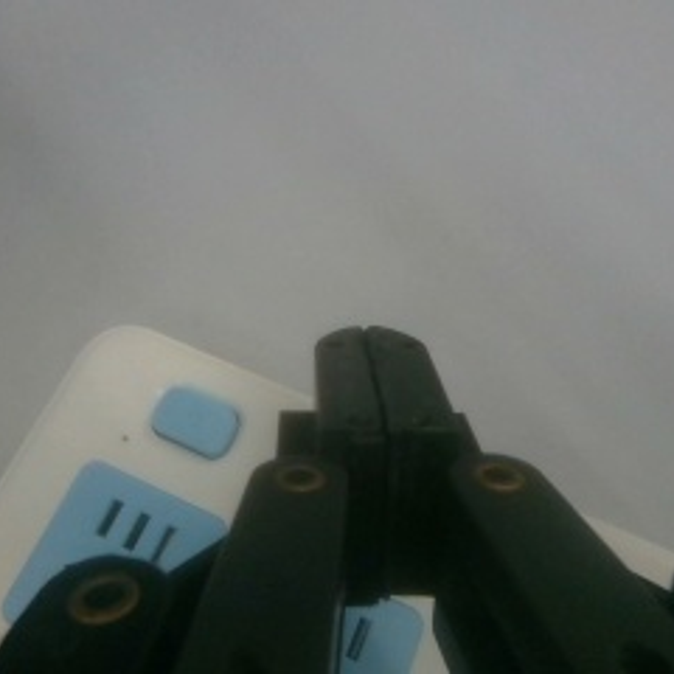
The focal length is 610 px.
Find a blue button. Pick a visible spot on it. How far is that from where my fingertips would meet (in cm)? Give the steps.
Where the fingertips would meet: at (359, 372), depth ≈ 11.2 cm
Blue button: at (195, 419), depth ≈ 13.1 cm
Forward = object depth - fingertip depth = 13.1 - 11.2 = 1.9 cm
Right of the fingertips ≈ -3.4 cm
Down from the fingertips ≈ 1.1 cm
Distance = sqrt(forward^2 + right^2 + down^2) = sqrt(1.9^2 + (-3.4)^2 + 1.1^2) = 4.0 cm
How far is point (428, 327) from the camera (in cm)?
17.4
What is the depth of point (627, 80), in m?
0.21
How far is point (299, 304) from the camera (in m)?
0.18
